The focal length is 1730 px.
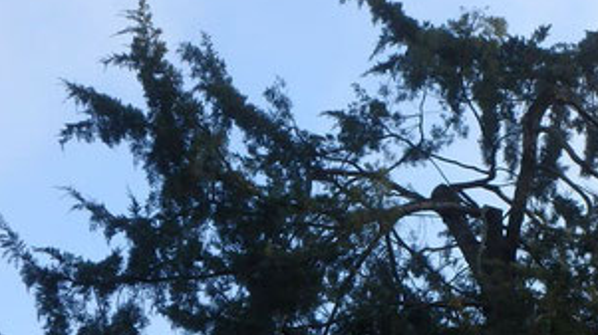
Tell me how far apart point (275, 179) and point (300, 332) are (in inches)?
67.0

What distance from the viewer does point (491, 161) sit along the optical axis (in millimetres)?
18827

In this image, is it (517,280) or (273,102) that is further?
(273,102)

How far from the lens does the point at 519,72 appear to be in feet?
61.2

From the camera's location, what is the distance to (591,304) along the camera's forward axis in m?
14.8

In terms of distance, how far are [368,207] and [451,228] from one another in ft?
6.98

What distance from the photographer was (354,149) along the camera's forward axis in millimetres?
18338

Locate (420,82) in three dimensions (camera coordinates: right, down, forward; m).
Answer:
(1.30, -0.92, 18.56)

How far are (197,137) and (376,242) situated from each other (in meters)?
2.01

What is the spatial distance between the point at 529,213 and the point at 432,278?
1768 millimetres

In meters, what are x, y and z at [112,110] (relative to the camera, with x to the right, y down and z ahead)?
(-1.82, -0.56, 17.18)

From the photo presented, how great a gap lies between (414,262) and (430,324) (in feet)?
7.03

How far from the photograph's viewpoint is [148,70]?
16971 mm

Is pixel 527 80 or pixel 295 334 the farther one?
pixel 527 80

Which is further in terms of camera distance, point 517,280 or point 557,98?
point 557,98

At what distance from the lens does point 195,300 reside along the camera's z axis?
16375mm

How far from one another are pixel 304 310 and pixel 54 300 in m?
2.62

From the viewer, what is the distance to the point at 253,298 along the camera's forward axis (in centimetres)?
1574

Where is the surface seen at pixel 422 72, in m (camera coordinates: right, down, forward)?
(1.31, -1.02, 18.47)

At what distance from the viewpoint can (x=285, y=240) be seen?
16.2 metres

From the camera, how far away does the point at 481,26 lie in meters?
18.7
